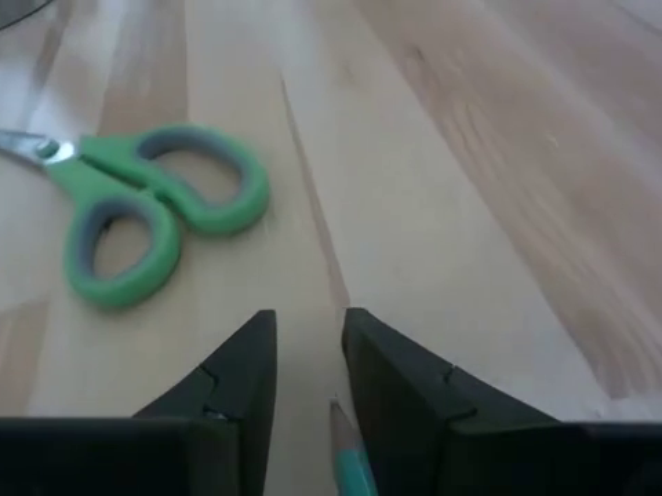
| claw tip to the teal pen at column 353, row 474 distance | 3 centimetres |
